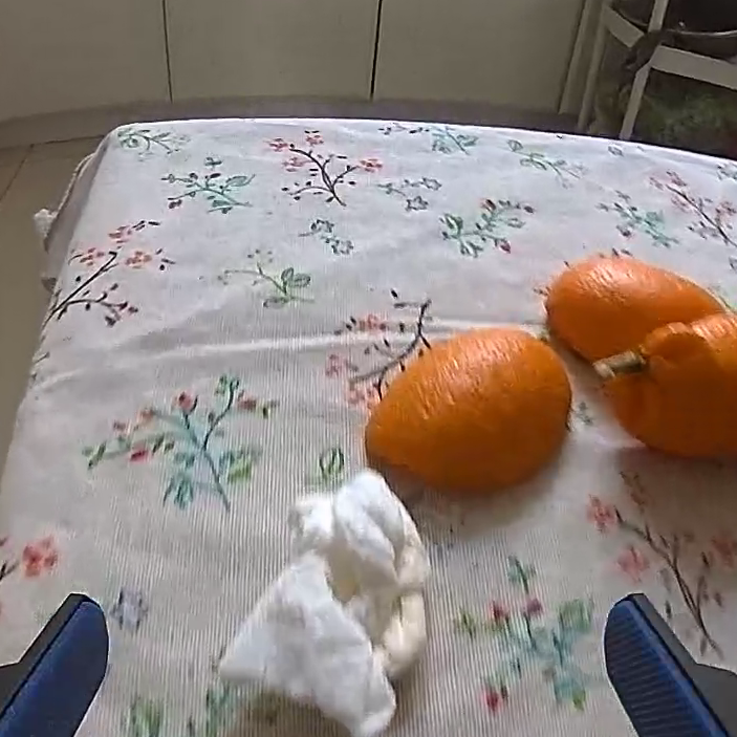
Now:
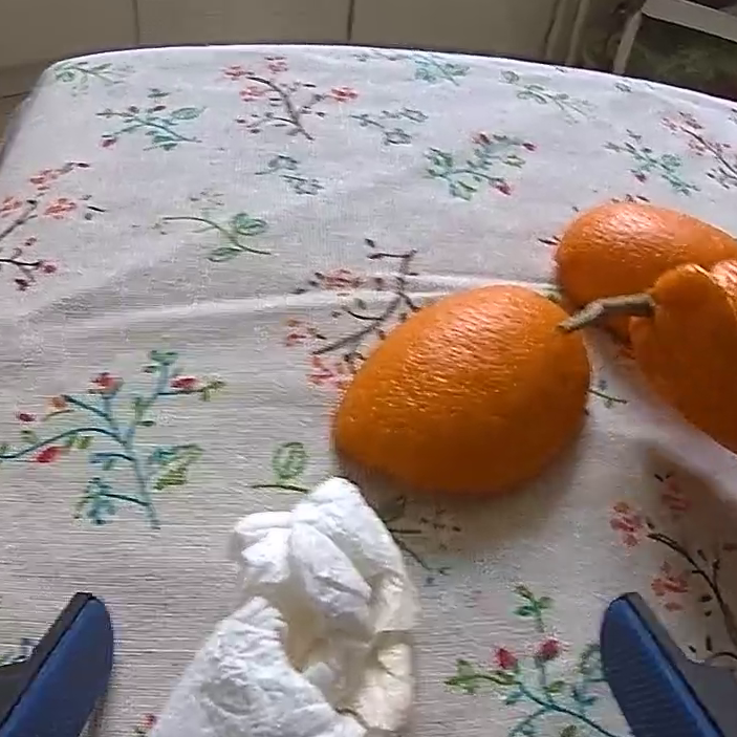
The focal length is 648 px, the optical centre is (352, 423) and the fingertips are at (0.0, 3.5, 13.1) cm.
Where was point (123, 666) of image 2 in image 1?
[201, 612]
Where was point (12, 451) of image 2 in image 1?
[109, 450]
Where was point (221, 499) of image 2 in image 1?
[279, 488]
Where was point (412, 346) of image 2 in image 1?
[427, 376]
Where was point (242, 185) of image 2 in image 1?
[289, 244]
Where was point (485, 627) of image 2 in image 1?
[483, 587]
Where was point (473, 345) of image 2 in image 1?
[475, 374]
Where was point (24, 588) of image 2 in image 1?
[121, 553]
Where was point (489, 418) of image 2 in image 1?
[488, 431]
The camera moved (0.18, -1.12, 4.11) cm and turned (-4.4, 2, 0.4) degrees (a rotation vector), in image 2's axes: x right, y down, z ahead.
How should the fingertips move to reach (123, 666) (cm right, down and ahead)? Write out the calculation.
Same point in image 1: (201, 612)
Lens distortion: too large to triangulate
Estimated depth ≈ 11.2 cm
Right of the camera ≈ -4.4 cm
Down from the camera ≈ 4.6 cm
Offset = (right, down, depth) − fingertips = (-4.4, 4.6, 11.2) − (0.0, 3.5, 13.1) = (-4.4, 1.1, -1.9) cm
Between the fingers? maybe
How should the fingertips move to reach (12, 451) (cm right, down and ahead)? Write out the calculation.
Same point in image 1: (109, 450)
Lens distortion: too large to triangulate
Estimated depth ≈ 13.3 cm
Right of the camera ≈ -7.8 cm
Down from the camera ≈ 0.6 cm
Offset = (right, down, depth) − fingertips = (-7.8, 0.6, 13.3) − (0.0, 3.5, 13.1) = (-7.8, -2.9, 0.2) cm
Between the fingers? no
